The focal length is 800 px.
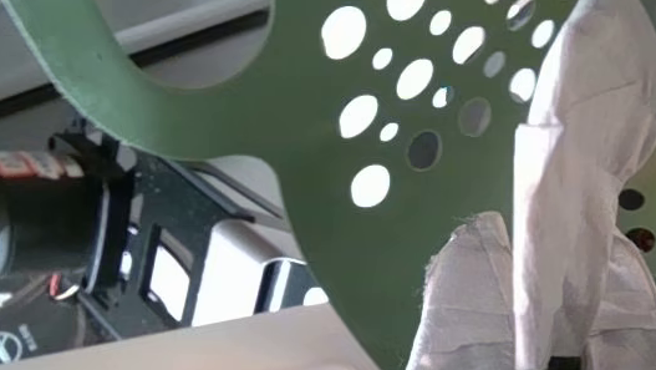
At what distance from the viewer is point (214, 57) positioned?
107.6 centimetres

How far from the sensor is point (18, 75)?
1.03m

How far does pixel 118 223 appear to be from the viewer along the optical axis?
0.64 meters

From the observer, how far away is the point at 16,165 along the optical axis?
2.030ft
